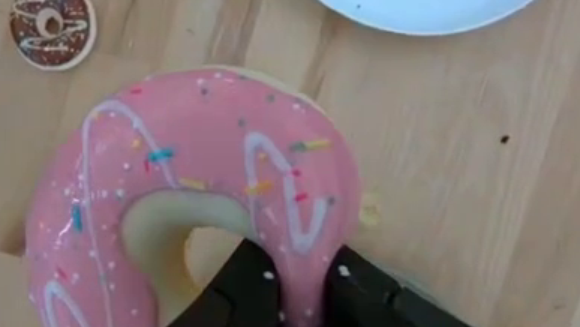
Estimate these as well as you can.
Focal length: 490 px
1. Hey, which is nearer the camera, the point at (x=412, y=131) or the point at (x=200, y=170)?
The point at (x=200, y=170)
2. Hey, which is nearer the camera, the point at (x=327, y=26) or the point at (x=108, y=266)?
The point at (x=108, y=266)
3. Hey, which is nearer the camera, the large pink donut at pixel (x=195, y=195) or the point at (x=381, y=15)?
The large pink donut at pixel (x=195, y=195)
